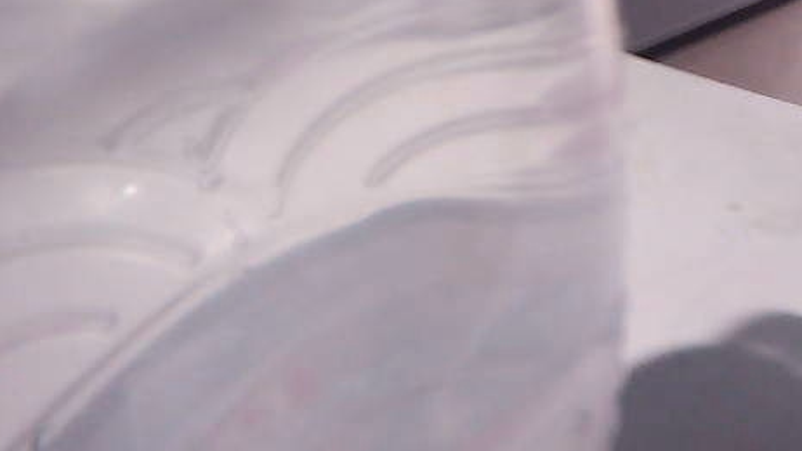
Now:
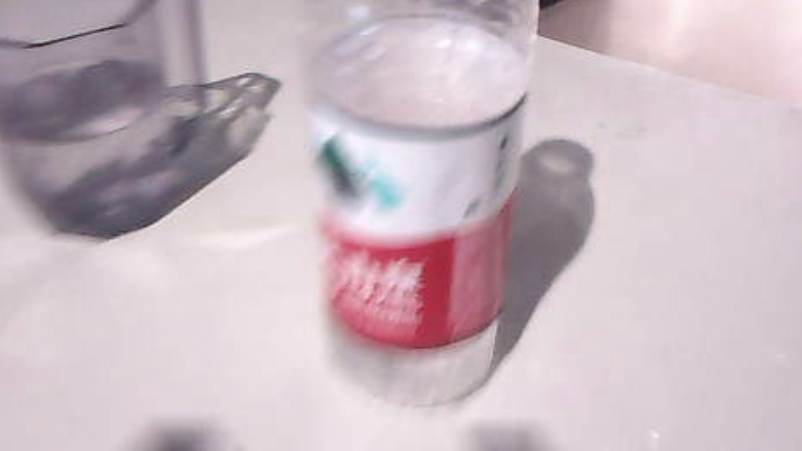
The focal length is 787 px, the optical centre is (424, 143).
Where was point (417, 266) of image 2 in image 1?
out of view
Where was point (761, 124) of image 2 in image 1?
out of view
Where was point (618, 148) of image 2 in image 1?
[759, 251]
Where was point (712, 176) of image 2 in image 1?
out of view
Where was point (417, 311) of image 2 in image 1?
out of view
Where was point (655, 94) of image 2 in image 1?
out of view
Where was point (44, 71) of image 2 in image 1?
out of view
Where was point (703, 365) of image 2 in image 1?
out of view
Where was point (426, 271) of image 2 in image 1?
out of view
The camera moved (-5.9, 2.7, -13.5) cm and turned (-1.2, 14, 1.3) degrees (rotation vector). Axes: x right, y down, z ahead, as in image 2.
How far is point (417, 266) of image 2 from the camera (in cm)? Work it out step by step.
Match in image 1: out of view, so can't triangulate
Estimated depth ≈ 23.7 cm
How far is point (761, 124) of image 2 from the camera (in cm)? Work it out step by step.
Match in image 1: out of view, so can't triangulate
Estimated depth ≈ 45.3 cm
